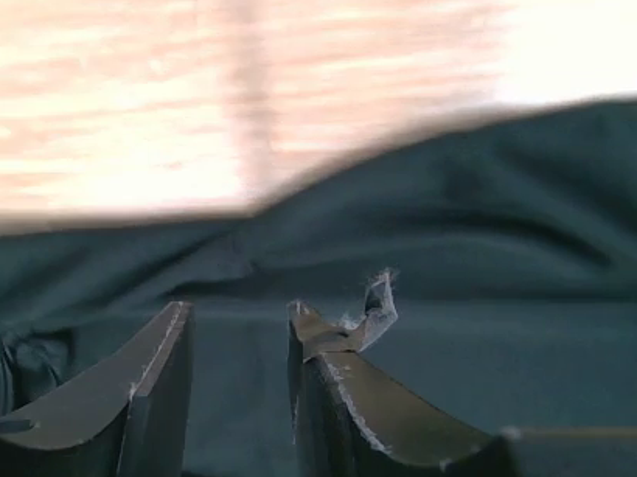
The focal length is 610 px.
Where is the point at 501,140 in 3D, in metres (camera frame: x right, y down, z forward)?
(0.066, -0.036, 0.233)

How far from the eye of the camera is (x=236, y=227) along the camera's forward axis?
0.254m

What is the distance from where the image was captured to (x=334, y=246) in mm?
252

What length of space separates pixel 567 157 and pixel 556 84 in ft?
0.087

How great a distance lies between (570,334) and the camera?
0.255 meters

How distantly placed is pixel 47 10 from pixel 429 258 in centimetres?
18.2

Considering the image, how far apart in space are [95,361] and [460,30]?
0.694 ft

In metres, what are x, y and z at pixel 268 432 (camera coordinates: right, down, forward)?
(-0.024, 0.092, 0.286)

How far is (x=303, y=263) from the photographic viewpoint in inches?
10.05

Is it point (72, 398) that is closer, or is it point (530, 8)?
point (72, 398)

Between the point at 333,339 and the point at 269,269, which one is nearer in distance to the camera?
the point at 333,339

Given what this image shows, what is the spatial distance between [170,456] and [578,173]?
18.7 cm

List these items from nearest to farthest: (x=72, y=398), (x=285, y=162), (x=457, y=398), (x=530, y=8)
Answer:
(x=72, y=398) < (x=530, y=8) < (x=285, y=162) < (x=457, y=398)

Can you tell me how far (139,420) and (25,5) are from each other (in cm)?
21.5

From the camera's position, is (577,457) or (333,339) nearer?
(577,457)

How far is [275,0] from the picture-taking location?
8.86 inches

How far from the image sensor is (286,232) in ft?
0.826

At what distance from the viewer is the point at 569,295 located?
25.1 centimetres

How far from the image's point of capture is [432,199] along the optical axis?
0.242 meters

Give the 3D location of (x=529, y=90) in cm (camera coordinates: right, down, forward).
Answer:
(7.5, -5.3, 22.9)

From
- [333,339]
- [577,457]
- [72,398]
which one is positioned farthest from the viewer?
[333,339]

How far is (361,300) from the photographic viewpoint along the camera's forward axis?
0.844ft

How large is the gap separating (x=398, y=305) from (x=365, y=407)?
0.571ft
